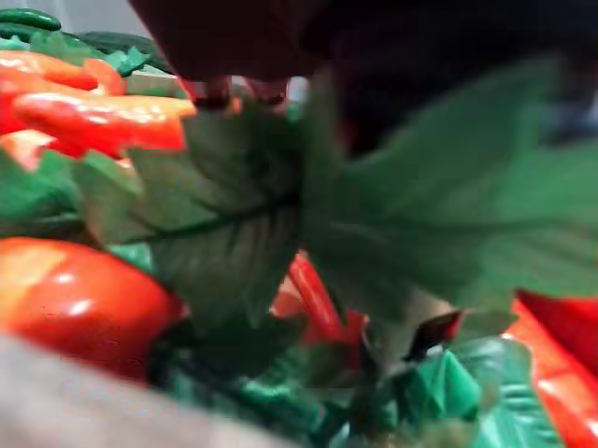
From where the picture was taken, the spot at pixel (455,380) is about 8.8 cm away.
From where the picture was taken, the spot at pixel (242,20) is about 6.1 cm away.
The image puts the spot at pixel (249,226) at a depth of 7.9 cm.
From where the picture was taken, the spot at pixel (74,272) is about 8.7 cm away.
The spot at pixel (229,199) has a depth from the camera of 7.6 cm.
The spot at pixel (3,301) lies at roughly 7.7 cm from the camera.
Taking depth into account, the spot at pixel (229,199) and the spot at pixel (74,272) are 5.6 cm apart.
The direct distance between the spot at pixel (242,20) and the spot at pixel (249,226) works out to 4.8 cm.
